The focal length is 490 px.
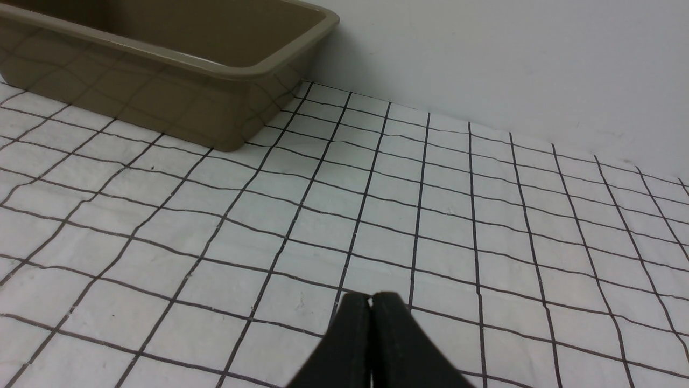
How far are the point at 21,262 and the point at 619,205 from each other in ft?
1.92

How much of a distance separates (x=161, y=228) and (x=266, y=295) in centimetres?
11.3

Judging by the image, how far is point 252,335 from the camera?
33.9 cm

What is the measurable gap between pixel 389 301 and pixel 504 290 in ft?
1.10

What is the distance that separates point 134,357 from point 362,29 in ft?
1.55

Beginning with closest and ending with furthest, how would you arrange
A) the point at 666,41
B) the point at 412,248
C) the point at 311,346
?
the point at 311,346, the point at 412,248, the point at 666,41

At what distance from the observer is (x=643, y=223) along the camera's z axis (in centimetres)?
54.0

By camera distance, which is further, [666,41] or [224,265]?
[666,41]

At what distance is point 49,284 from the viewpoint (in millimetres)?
345

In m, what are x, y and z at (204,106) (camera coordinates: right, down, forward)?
(-0.144, -0.092, 0.469)

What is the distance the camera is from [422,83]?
2.127ft

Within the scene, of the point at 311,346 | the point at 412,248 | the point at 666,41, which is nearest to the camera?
the point at 311,346

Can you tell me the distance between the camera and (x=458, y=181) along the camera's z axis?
0.55 metres

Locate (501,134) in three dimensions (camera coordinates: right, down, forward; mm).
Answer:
(198, -92, 660)

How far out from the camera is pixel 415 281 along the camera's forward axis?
0.41m

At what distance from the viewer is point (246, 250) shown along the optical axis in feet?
1.33

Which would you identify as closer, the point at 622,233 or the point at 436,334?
the point at 436,334

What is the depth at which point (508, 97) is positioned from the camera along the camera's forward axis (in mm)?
630

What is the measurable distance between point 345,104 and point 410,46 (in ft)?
0.37

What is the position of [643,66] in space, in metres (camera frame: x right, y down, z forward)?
(0.333, -0.158, 0.566)

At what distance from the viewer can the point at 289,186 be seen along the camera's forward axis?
0.49 metres

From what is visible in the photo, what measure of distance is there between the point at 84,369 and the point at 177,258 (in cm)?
10.6

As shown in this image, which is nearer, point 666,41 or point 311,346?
point 311,346
